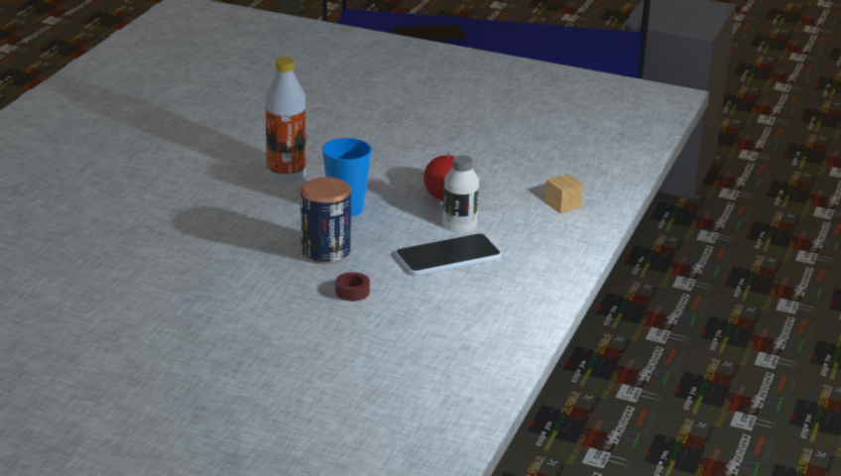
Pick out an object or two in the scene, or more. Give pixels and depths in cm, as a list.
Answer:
- can [325, 220]: 239.6 cm
- phone [447, 254]: 245.5 cm

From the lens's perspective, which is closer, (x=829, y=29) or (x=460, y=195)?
(x=460, y=195)

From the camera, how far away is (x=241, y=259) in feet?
8.01

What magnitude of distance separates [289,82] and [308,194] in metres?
0.27

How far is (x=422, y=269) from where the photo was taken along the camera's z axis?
95.08 inches

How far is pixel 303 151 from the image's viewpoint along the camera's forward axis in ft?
8.69

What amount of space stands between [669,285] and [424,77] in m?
0.93

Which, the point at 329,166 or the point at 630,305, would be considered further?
the point at 630,305

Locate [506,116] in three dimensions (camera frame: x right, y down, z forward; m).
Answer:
(0.151, -0.214, 2.894)

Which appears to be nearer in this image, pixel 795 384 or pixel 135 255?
pixel 135 255

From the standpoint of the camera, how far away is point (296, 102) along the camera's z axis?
102.03 inches

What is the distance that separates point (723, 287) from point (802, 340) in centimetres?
25.0

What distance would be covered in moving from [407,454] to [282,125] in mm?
748

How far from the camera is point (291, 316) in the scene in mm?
2308

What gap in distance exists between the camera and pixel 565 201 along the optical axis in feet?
8.48

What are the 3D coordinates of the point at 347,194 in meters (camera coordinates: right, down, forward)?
(-0.106, -0.063, 2.400)

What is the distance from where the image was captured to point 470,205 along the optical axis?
2510 millimetres

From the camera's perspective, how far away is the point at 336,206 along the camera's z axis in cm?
239.0
